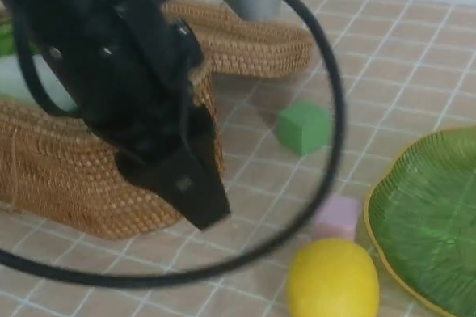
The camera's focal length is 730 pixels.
- Sweeping your gaze down the frame from its upper edge, which would you notice first, the pink cube at 338,214 or the green cube at 302,125?
A) the green cube B) the pink cube
- A
- If the camera were level and pointing due north, would the basket at 33,159 be toward the east or west?
A) west B) east
- A
